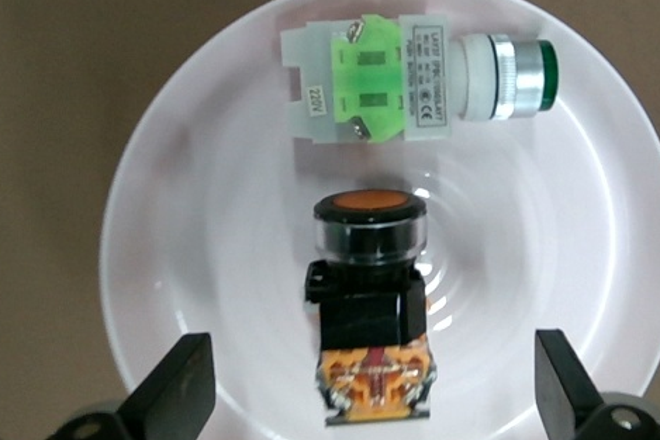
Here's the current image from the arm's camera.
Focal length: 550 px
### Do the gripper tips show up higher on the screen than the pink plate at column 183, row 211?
No.

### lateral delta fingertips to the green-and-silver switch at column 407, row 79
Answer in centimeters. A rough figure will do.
1 cm right to line up with the green-and-silver switch at column 407, row 79.

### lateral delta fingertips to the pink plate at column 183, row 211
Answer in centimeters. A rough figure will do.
6 cm left to line up with the pink plate at column 183, row 211.

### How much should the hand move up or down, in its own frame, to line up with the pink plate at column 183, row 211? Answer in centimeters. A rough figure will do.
The up/down move of the end effector in its own frame that lines it up with the pink plate at column 183, row 211 is 4 cm up.

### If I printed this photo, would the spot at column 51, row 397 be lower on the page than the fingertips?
Yes.

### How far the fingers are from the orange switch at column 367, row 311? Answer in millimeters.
About 11 mm straight-line.

